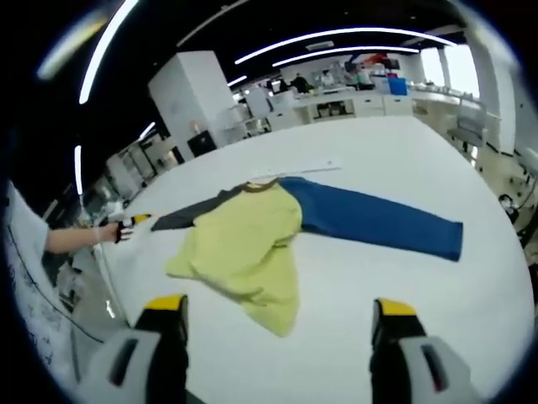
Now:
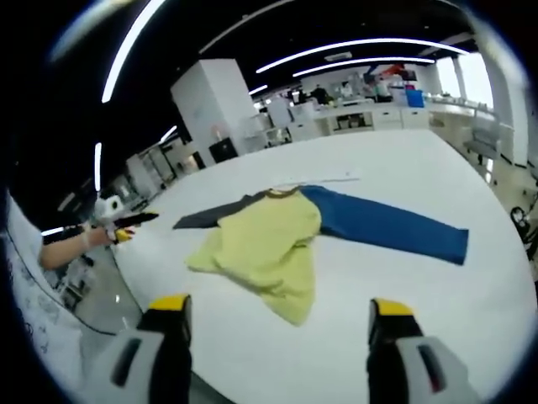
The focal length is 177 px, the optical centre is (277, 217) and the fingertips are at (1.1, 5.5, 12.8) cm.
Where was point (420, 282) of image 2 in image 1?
[414, 281]
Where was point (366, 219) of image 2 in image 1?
[351, 212]
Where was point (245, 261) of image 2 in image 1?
[223, 265]
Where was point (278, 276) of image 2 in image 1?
[257, 282]
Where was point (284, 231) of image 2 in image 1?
[263, 230]
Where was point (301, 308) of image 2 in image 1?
[284, 318]
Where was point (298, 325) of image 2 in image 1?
[283, 336]
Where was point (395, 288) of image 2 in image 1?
[387, 288]
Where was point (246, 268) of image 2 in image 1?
[224, 274]
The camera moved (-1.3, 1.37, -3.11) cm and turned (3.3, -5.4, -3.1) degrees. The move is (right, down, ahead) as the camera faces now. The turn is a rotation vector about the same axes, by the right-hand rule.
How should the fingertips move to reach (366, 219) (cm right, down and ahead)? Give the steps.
In image 1: (351, 212)
Lens distortion: small
With the camera's turn undone = (351, 212) rotated by (-3.3, 5.4, 3.1) degrees = (371, 227)
Parallax in y = 227 - 219 = 8 px, too small to triangulate
Depth by eye ≈ 33.1 cm
Right of the camera ≈ 18.1 cm
Down from the camera ≈ 0.4 cm
Offset = (right, down, depth) - fingertips = (18.1, 0.4, 33.1) - (1.1, 5.5, 12.8) = (17.0, -5.1, 20.3) cm
Between the fingers? no
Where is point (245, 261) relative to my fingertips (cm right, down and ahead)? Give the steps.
In image 1: (223, 265)
Lens distortion: too large to triangulate
Depth by eye ≈ 33.0 cm
Right of the camera ≈ -6.2 cm
Down from the camera ≈ 8.5 cm
Offset = (right, down, depth) - fingertips = (-6.2, 8.5, 33.0) - (1.1, 5.5, 12.8) = (-7.3, 3.0, 20.2) cm
Between the fingers? no
